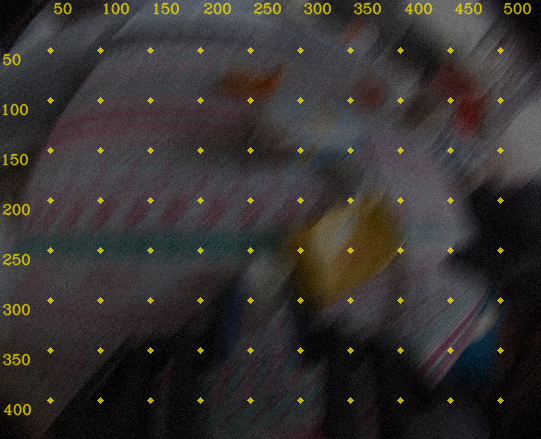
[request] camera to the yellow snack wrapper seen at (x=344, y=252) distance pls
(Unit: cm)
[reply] 15.3
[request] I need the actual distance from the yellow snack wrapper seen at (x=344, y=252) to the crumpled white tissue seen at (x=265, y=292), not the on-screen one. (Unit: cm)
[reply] 7.4
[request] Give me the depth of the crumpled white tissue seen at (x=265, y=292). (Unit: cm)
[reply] 11.5
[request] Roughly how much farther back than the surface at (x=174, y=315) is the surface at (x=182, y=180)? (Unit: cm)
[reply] 3.6
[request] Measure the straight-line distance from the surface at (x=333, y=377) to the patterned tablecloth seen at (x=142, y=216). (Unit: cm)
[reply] 14.4
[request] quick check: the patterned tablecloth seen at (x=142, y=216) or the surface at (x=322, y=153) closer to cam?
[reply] patterned tablecloth seen at (x=142, y=216)
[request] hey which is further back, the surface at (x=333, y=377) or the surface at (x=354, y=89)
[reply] surface at (x=354, y=89)
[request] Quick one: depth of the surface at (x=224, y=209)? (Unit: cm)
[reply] 15.0
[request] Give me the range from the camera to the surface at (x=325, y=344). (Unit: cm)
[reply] 6.6
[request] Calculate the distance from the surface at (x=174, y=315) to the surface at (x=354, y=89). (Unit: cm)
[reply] 43.4
